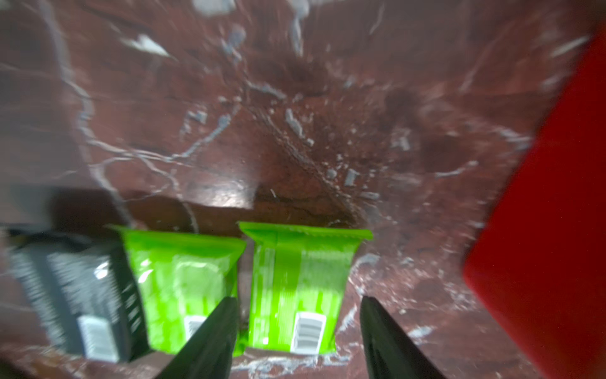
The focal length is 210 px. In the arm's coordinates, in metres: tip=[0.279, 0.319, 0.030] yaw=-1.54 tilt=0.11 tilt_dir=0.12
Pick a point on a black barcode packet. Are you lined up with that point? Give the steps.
Black barcode packet: at (72, 273)
Spot straight below the gripper: (299, 303)
Offset right in the image ≈ -0.097 m
Offset up in the image ≈ 0.016 m
Image right, in the arm's axes = (cos(yaw), sin(yaw)) = (cos(-1.54), sin(-1.54)) = (0.031, -1.000)
Image up, in the arm's axes = (-sin(yaw), cos(yaw)) = (1.000, 0.031)
Move = offset right × image right + offset up × image up = -0.097 × (0.031, -1.000) + 0.016 × (1.000, 0.031) = (0.013, 0.097) m
New position = tip + move = (0.279, 0.319) + (0.013, 0.097) = (0.292, 0.416) m
Length of the move = √(0.013² + 0.097²) = 0.098 m
Lined up (within 0.02 m)? 0.098 ≥ 0.02, so no
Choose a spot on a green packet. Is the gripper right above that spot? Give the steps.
Green packet: at (301, 261)
Spot straight below the gripper: (299, 303)
Offset right in the image ≈ 0.001 m
Offset up in the image ≈ 0.021 m
Image right, in the arm's axes = (cos(yaw), sin(yaw)) = (cos(-1.54), sin(-1.54)) = (0.031, -1.000)
Image up, in the arm's axes = (-sin(yaw), cos(yaw)) = (1.000, 0.031)
Move = offset right × image right + offset up × image up = 0.001 × (0.031, -1.000) + 0.021 × (1.000, 0.031) = (0.021, 0.000) m
New position = tip + move = (0.279, 0.319) + (0.021, 0.000) = (0.300, 0.319) m
Length of the move = √(0.021² + 0.000²) = 0.021 m
Lined up (within 0.02 m)? 0.021 ≥ 0.02, so no
